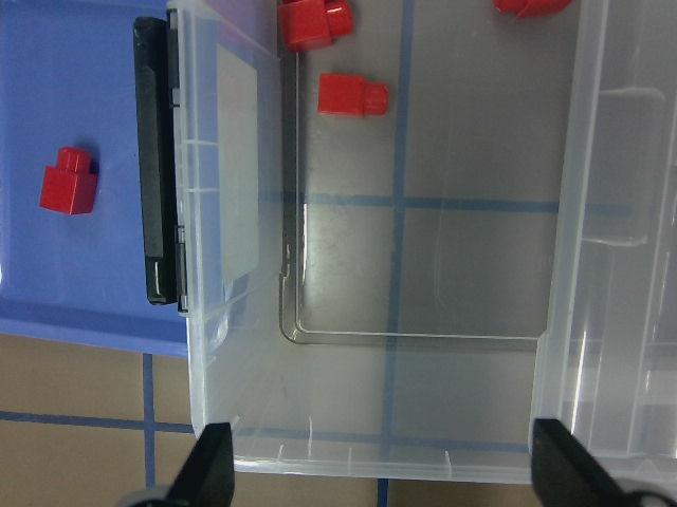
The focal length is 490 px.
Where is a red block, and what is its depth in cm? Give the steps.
Position in the image: (69, 184)
Endpoints: (64, 212), (75, 148)
Size in pixels = sqrt((75 - 64)^2 + (212 - 148)^2) = 65 px
Real size ≈ 5.9 cm
Depth = focal length * real size / size in pixels = 490 * 5.9 / 65 = 44.5 cm
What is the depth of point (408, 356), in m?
0.470
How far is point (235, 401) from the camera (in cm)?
36.1
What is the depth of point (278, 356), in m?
0.472
